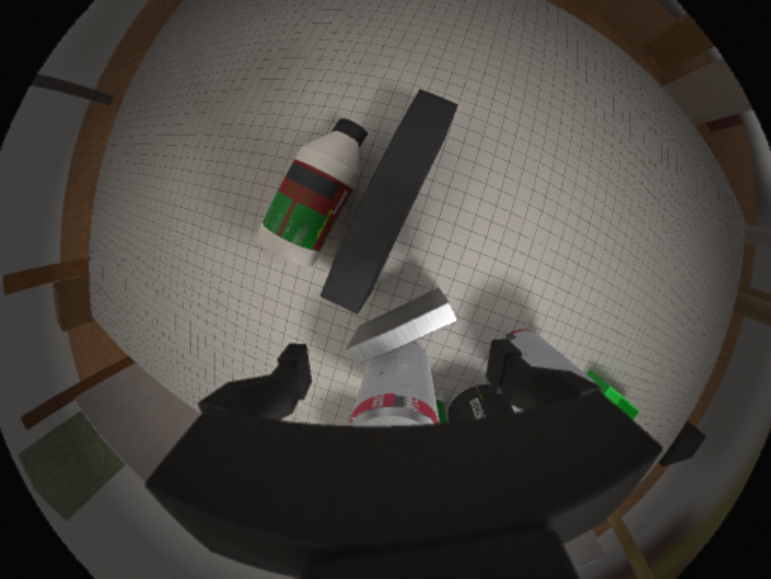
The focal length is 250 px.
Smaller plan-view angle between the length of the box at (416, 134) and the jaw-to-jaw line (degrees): 64
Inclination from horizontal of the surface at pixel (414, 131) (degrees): 0
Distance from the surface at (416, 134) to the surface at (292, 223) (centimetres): 11
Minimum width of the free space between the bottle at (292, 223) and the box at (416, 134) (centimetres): 2
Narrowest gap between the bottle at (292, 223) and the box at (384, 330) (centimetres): 7
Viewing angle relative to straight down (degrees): 12
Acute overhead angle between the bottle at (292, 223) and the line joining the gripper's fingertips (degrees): 60
